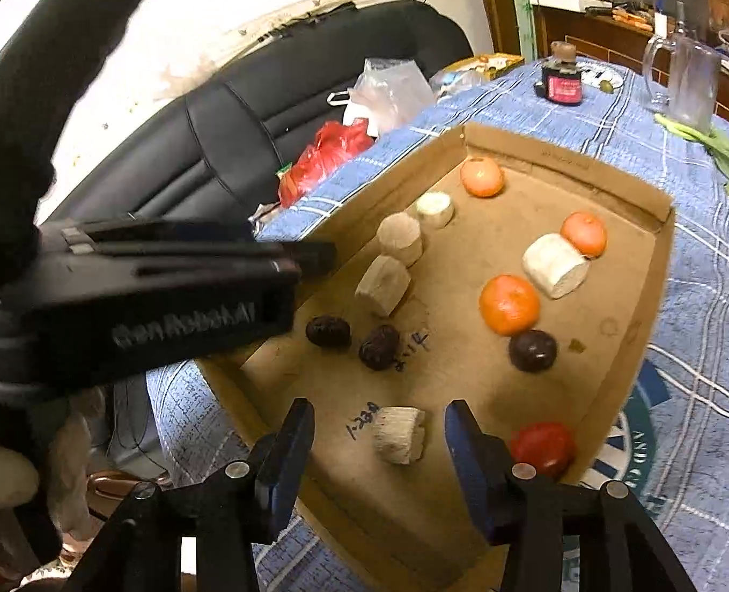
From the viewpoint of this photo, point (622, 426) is 0.127 m away.
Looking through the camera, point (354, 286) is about 0.230 m away.
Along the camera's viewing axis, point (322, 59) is 0.856 m out.
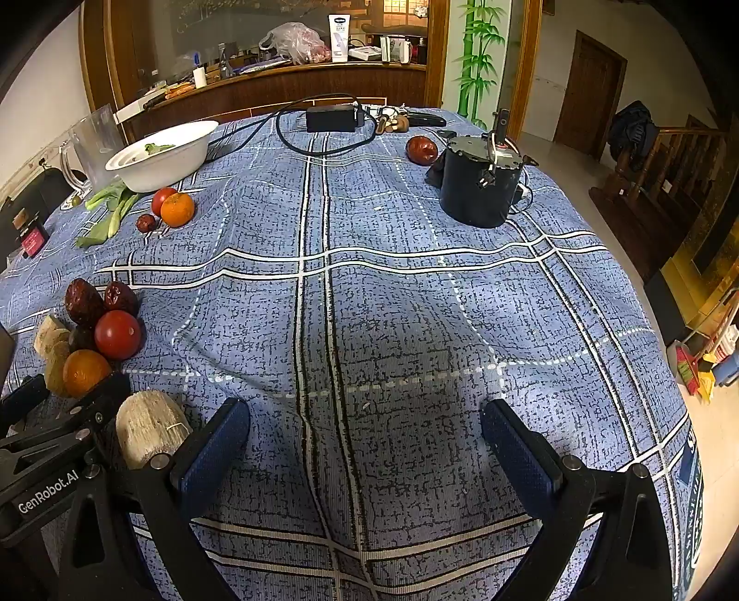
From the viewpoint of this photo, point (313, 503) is 0.084 m away.
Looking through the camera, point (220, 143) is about 0.326 m away.
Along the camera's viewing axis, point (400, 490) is 0.091 m out.
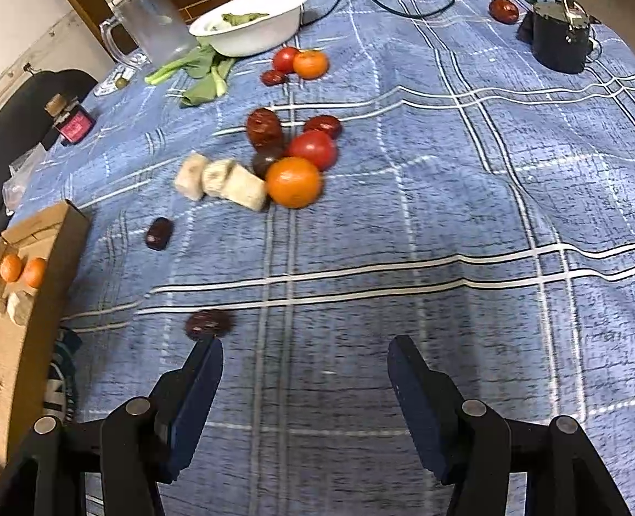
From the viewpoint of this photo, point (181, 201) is 0.259 m away.
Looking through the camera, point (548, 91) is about 0.204 m away.
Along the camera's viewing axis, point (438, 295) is 0.164 m out.
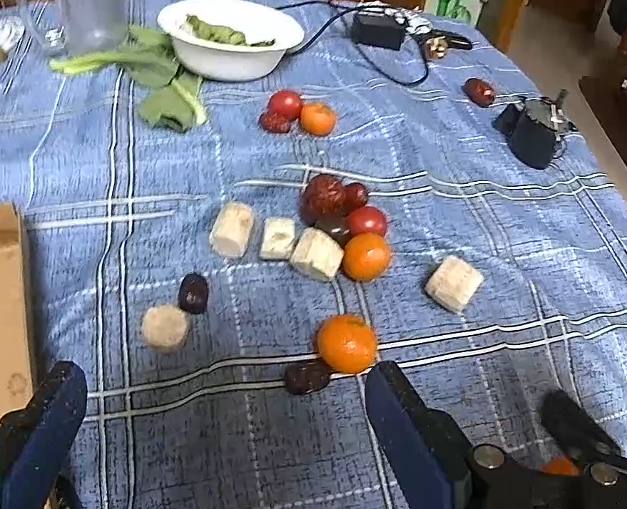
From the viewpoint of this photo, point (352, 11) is 0.584 m away.
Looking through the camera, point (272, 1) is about 0.575 m away.
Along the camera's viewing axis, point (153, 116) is 0.360 m out.
